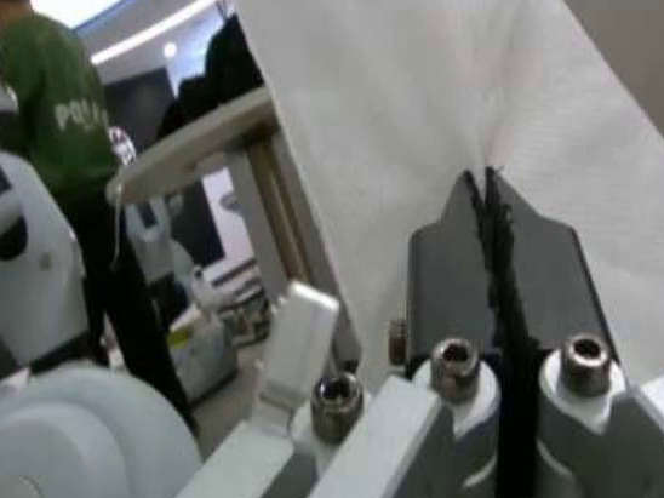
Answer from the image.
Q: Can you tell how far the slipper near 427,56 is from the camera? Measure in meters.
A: 0.150
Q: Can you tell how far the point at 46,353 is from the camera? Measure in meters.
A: 1.501
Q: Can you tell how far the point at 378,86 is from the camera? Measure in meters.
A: 0.152
